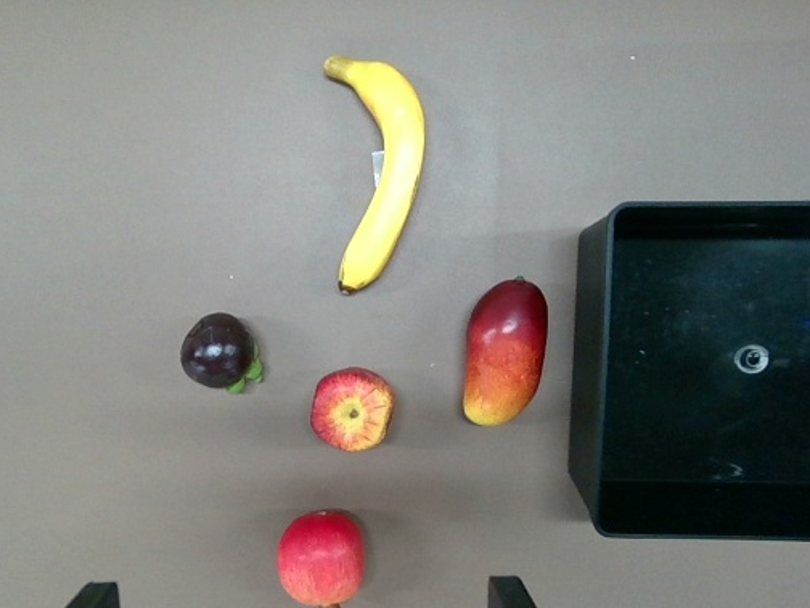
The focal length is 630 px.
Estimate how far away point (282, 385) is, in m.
0.55
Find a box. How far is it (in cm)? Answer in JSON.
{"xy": [600, 367], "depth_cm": 42.2}
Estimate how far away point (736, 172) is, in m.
0.50
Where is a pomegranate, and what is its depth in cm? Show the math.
Pixel: (323, 558)
Opposite edges: (277, 560), (365, 560)
Size in pixels = 365 - 277 = 88 px
True size ≈ 7.4 cm
Distance = focal length * true size / size in pixels = 630 * 7.4 / 88 = 53.0 cm
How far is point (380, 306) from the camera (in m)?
0.54
